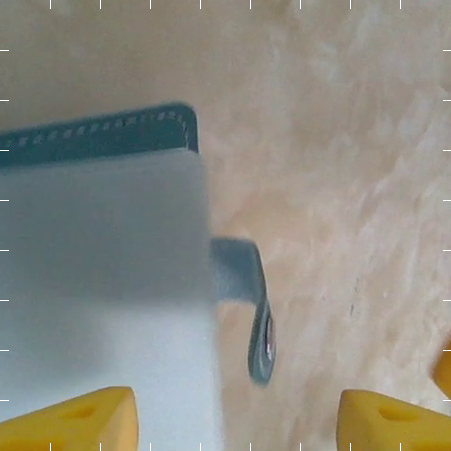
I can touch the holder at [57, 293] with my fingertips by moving 0.04 metres to the left, 0.01 metres up and 0.02 metres forward.
